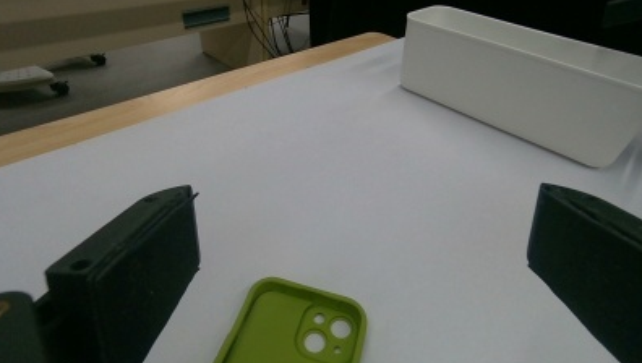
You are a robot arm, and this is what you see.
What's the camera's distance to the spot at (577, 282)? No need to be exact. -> The spot at (577, 282) sits about 7 cm away.
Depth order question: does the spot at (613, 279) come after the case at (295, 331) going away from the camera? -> nope
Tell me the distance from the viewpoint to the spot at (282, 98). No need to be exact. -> Maybe 44 cm.
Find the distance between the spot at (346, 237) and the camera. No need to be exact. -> It's about 28 cm away.
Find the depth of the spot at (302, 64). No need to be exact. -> About 58 cm.
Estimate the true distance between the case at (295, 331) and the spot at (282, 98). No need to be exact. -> roughly 30 cm
